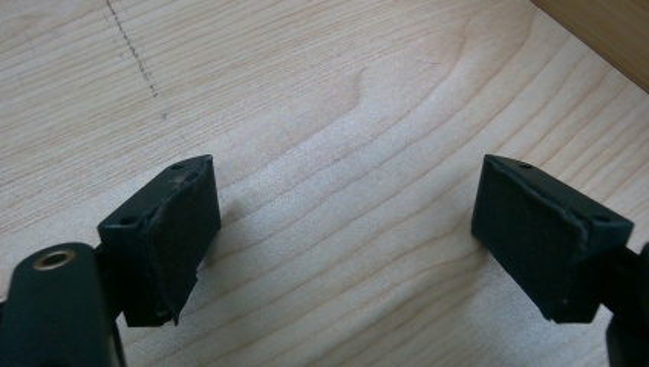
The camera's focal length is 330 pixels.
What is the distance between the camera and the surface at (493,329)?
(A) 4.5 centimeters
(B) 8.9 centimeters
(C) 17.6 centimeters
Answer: (B) 8.9 centimeters
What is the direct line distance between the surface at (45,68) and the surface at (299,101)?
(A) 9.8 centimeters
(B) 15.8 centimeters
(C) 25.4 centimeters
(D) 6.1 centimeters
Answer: (A) 9.8 centimeters
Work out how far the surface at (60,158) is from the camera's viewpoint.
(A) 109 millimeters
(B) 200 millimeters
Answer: (A) 109 millimeters
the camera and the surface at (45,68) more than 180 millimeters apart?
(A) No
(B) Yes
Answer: (A) No
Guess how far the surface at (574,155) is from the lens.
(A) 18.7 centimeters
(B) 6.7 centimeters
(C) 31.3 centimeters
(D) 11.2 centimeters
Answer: (D) 11.2 centimeters
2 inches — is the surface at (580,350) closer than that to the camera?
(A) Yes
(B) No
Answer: (B) No
